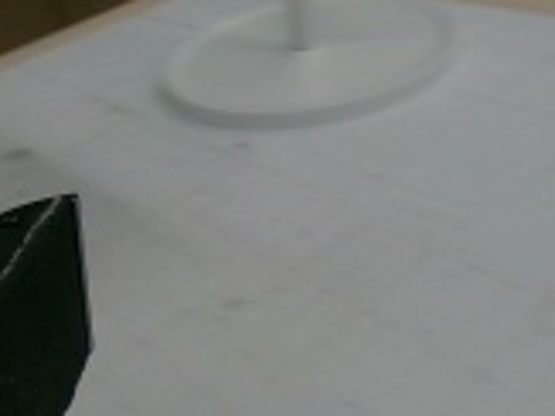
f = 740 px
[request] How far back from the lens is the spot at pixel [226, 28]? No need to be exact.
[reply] Roughly 59 centimeters
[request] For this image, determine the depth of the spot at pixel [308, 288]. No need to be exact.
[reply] Roughly 32 centimeters
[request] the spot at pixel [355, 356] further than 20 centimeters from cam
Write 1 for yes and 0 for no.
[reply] 1
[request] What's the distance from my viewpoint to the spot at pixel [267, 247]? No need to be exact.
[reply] Roughly 35 centimeters
